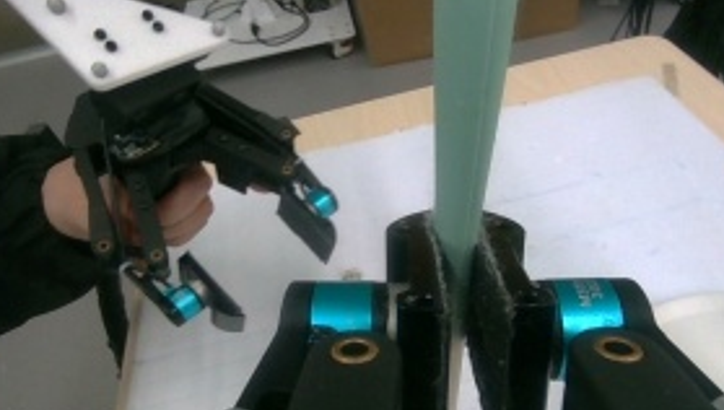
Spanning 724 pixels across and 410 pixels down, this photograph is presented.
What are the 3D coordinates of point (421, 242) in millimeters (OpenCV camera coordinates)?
(10, 6, 94)

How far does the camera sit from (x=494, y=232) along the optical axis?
96 millimetres

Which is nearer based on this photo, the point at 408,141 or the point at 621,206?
the point at 621,206

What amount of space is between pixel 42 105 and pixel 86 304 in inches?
44.78

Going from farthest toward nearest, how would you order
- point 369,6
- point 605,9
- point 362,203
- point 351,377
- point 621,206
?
1. point 605,9
2. point 369,6
3. point 362,203
4. point 621,206
5. point 351,377

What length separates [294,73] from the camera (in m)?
1.995

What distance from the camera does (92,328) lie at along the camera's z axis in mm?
1338

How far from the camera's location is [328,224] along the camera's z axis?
290mm

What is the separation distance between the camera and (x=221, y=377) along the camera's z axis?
0.389 meters

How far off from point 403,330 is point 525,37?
2016mm

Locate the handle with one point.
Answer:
(476,84)

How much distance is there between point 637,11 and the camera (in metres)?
1.225

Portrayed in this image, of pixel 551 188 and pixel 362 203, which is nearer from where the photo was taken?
pixel 551 188

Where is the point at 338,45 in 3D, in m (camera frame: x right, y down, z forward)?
(-0.077, -0.551, 1.995)

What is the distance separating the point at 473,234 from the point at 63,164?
12.25 inches

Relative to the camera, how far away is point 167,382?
0.396 meters

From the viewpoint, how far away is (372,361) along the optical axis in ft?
0.212

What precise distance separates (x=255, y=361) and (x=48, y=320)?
1.220 m
